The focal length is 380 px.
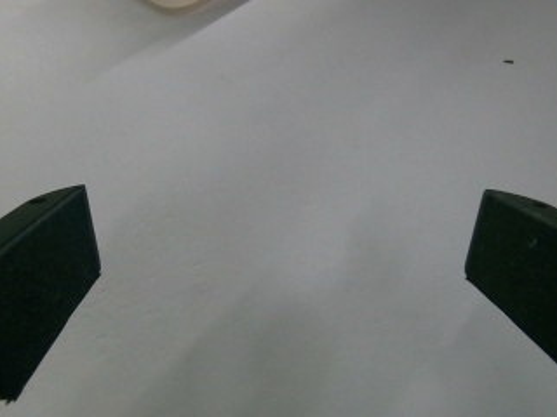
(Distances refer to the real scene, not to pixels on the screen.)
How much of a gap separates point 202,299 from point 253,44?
0.17 meters

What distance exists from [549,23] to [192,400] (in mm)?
281

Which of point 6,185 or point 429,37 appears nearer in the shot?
point 6,185

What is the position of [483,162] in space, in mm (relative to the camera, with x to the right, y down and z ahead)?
(93, -21, 178)

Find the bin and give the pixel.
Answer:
(178, 4)

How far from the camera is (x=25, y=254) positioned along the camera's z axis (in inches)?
2.57

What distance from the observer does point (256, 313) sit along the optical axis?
144 millimetres

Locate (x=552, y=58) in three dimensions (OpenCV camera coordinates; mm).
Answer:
(151, -83, 217)

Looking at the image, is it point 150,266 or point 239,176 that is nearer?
point 150,266

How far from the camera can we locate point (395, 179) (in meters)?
0.17

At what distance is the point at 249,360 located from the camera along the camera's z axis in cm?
13.5

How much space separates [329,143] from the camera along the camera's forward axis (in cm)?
18.8

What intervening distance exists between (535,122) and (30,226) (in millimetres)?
215

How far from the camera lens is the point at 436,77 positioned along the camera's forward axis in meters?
0.21

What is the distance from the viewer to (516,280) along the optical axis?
7.9 centimetres

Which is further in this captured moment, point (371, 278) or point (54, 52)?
point (54, 52)

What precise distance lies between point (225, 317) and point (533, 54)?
0.22m

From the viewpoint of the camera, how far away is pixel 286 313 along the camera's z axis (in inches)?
5.64
